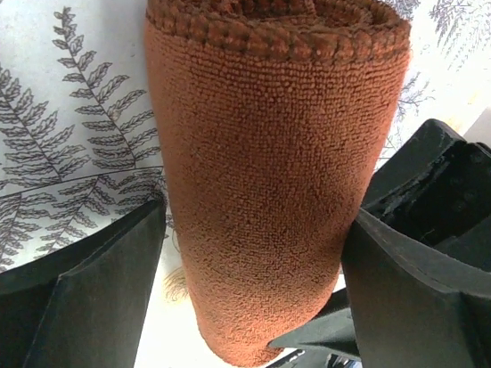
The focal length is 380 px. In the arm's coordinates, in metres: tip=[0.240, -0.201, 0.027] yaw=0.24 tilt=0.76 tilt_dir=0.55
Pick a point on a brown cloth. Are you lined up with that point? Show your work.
Brown cloth: at (278, 56)
Spot straight below the gripper: (210, 177)
Gap right in the image ≈ -0.017 m, after correcting for the viewing angle (in raw pixels, the point is right of the landing spot)
Gap up in the image ≈ 0.076 m
Image right, in the arm's axes = (cos(yaw), sin(yaw)) = (cos(0.24), sin(0.24)) = (0.971, 0.238)
Image up, in the arm's axes = (-sin(yaw), cos(yaw)) = (-0.238, 0.971)
Move = gap right × image right + gap up × image up = -0.017 × (0.971, 0.238) + 0.076 × (-0.238, 0.971) = (-0.035, 0.070) m
Goal = tip + move = (0.240, -0.201) + (-0.035, 0.070) = (0.205, -0.131) m
Distance to move = √((-0.035)² + 0.070²) = 0.078 m
Lined up (within 0.02 m)? 0.078 ≥ 0.02, so no
